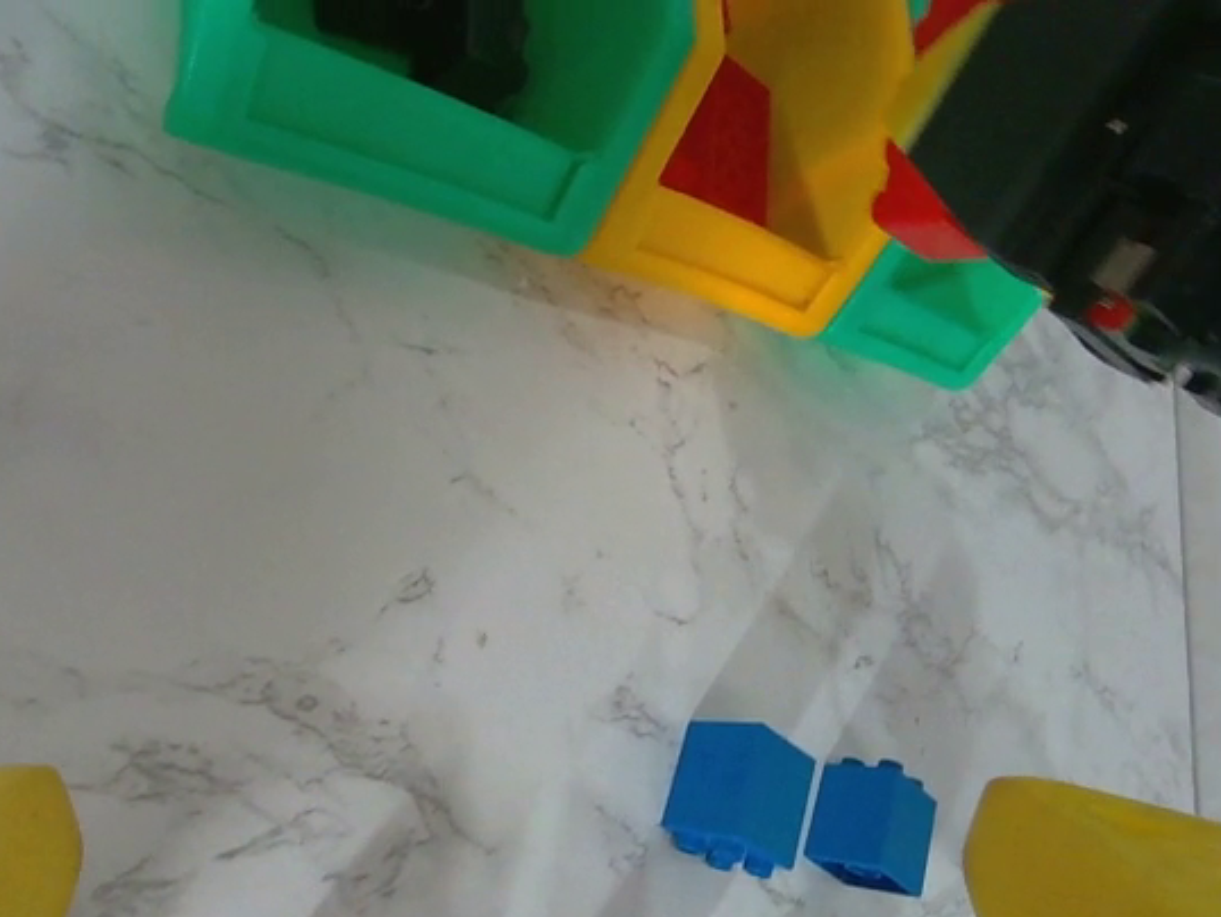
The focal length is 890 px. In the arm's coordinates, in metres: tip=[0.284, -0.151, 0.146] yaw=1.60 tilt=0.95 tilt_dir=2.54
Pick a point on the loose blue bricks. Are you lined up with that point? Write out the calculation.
Loose blue bricks: at (797, 815)
Spot straight below the gripper: (136, 761)
Gap right in the image: about 0.200 m
Gap up in the image: about -0.019 m
Image right, in the arm's axes = (cos(yaw), sin(yaw)) = (cos(1.60), sin(1.60)) = (-0.029, 1.000)
Image up, in the arm's axes = (-sin(yaw), cos(yaw)) = (-1.000, -0.029)
Move = gap right * image right + gap up * image up = 0.200 * (-0.029, 1.000) + (-0.019) * (-1.000, -0.029) = (0.013, 0.201) m
Target = tip + move = (0.284, -0.151) + (0.013, 0.201) = (0.297, 0.050) m
Distance to move = sqrt(0.013^2 + 0.201^2) = 0.201 m
Lined up (within 0.02 m)? 0.201 >= 0.02, so no
